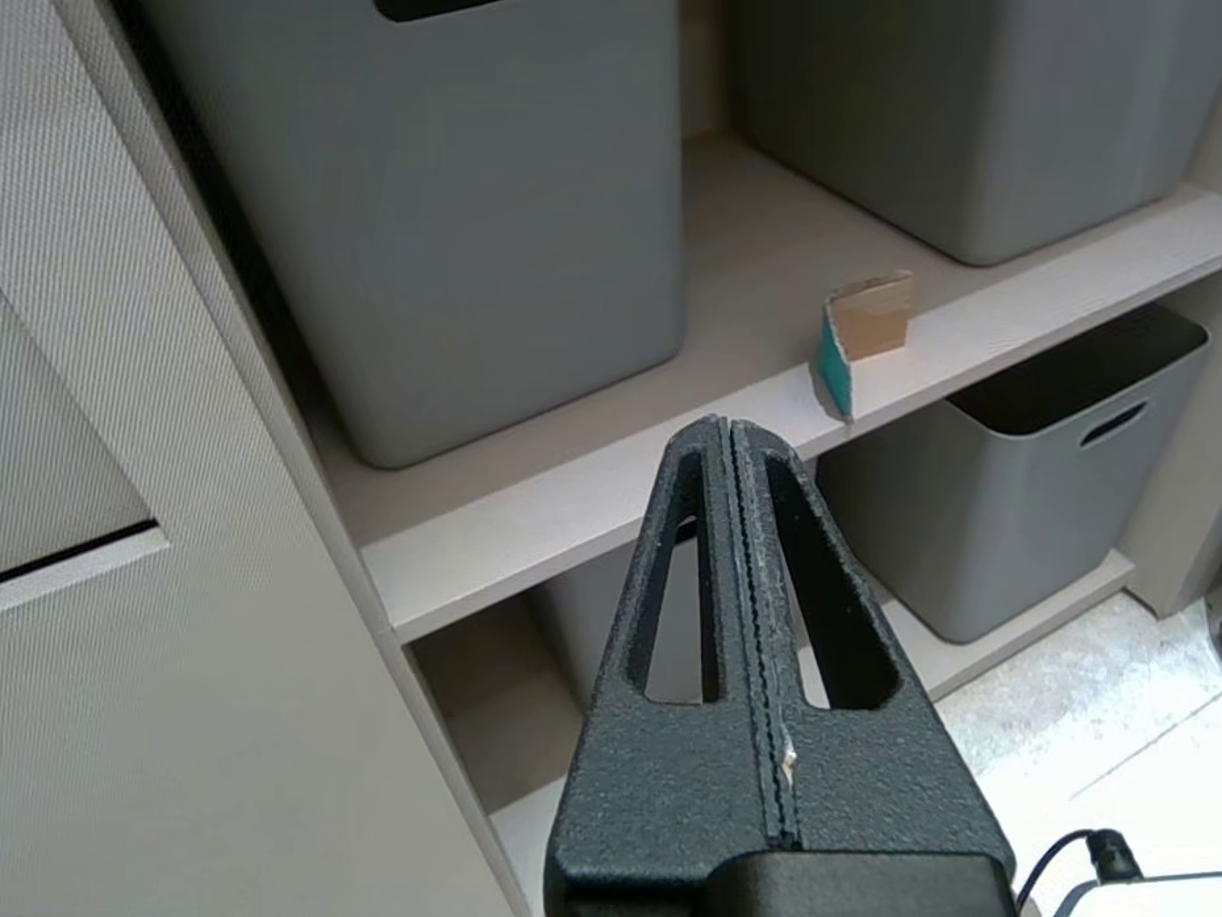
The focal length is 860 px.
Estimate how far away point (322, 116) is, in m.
0.365
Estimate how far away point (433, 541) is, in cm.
48.0
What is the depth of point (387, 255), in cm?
42.2
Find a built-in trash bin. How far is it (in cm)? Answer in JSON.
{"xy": [1000, 116], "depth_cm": 55.4}
